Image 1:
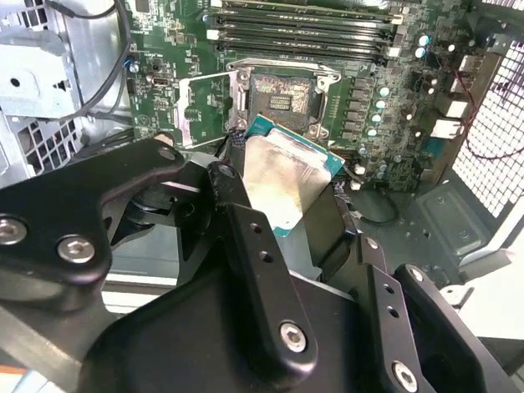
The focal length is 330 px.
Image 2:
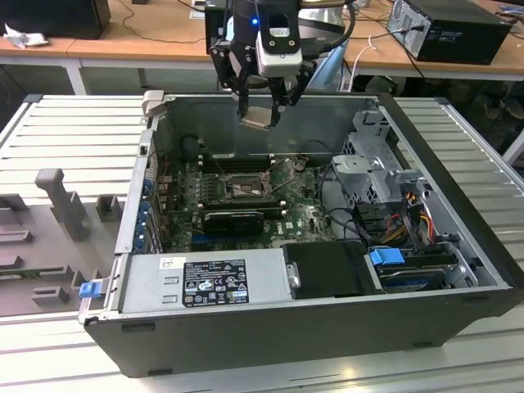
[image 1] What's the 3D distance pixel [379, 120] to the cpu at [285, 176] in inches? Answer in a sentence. It comes to 8.4 inches.
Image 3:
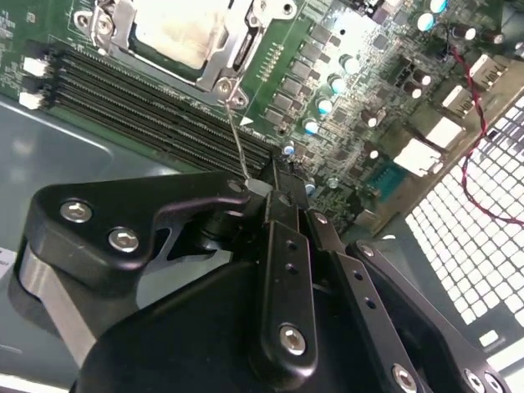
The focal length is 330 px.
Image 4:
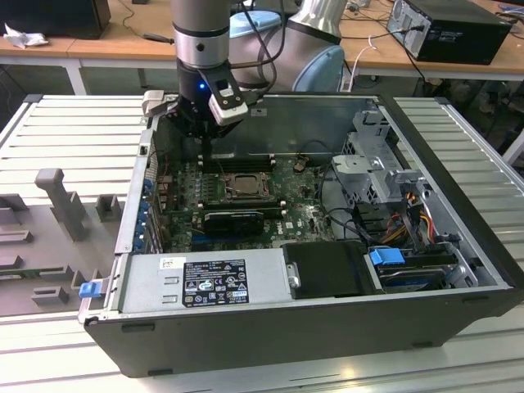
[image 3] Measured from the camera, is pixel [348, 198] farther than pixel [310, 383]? yes
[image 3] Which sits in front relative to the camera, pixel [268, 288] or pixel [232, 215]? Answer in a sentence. I'd say pixel [268, 288].
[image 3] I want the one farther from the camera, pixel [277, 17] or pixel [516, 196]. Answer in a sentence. Pixel [277, 17] is more distant.
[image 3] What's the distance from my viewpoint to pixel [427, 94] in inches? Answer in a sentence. The camera is 7.7 inches from pixel [427, 94].
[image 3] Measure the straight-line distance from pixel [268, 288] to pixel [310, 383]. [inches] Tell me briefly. About 0.8 inches, straight-line.
